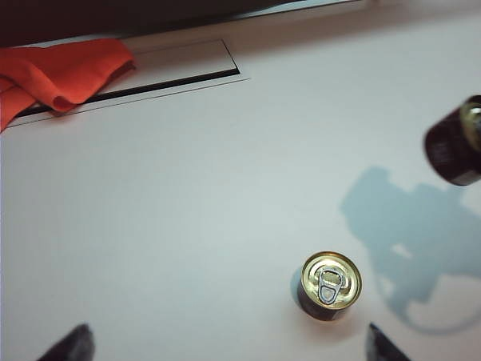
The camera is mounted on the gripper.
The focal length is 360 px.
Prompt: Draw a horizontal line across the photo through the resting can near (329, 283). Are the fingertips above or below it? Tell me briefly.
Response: In the photo, the fingertips are below the resting can near (329, 283).

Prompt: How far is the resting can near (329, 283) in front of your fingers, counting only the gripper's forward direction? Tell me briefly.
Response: 17.9 cm ahead.

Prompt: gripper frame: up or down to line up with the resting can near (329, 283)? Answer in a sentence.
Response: Shift down.

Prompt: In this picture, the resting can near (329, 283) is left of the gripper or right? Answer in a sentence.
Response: The answer is right.

